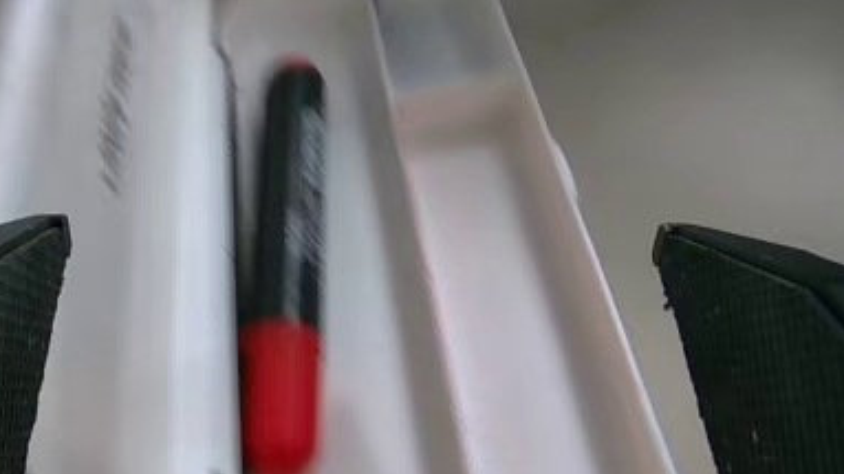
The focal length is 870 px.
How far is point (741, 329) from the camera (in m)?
0.084
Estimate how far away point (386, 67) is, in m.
0.221
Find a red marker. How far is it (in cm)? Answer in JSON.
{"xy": [289, 294], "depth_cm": 17.3}
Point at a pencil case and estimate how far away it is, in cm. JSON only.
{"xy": [532, 393], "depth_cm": 16.2}
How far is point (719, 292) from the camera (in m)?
0.088
